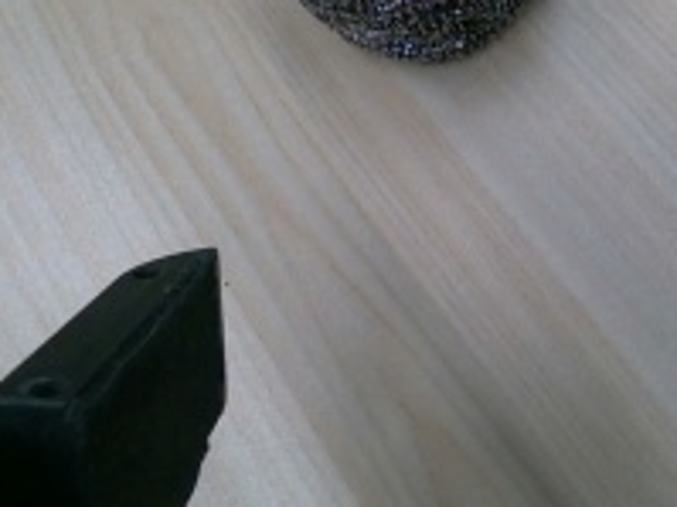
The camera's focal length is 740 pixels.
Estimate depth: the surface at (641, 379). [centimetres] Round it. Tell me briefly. Relative to the camera, the surface at (641, 379) sits at a depth of 14 cm.
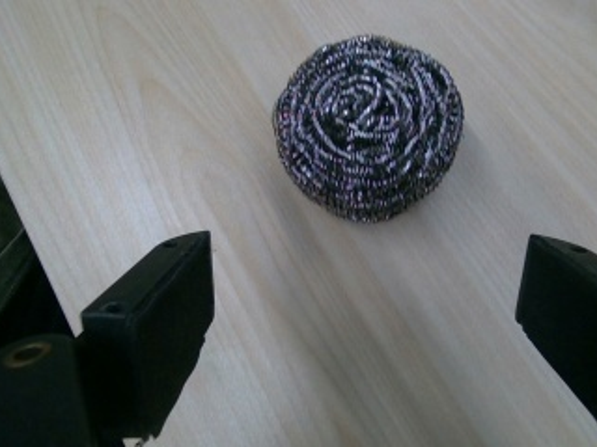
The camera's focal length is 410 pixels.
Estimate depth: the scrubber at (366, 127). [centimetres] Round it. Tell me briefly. Relative to the camera, the scrubber at (366, 127) sits at a depth of 12 cm.
